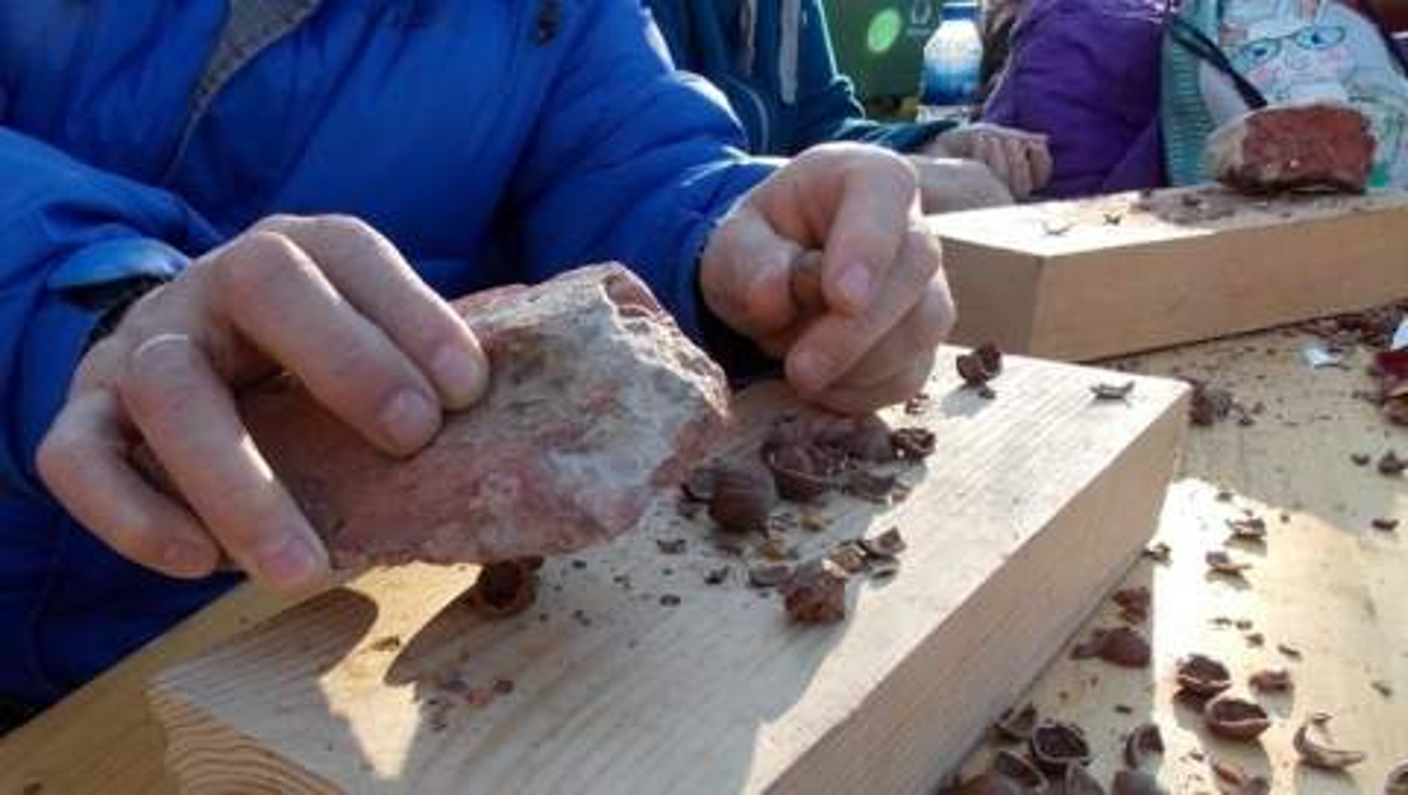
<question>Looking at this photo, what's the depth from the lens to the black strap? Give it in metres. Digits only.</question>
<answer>1.37</answer>
